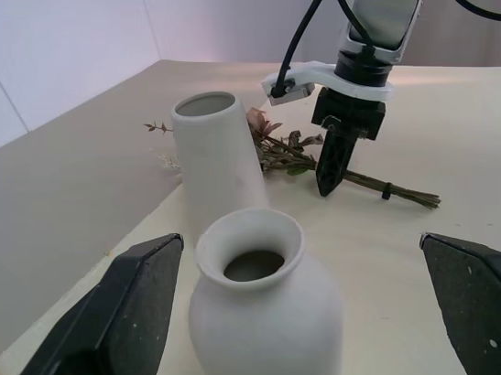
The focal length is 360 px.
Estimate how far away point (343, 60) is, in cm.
31.3
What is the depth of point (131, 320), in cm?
6.6
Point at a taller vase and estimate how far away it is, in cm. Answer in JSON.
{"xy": [218, 160], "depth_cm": 27.2}
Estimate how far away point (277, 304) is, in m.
0.143
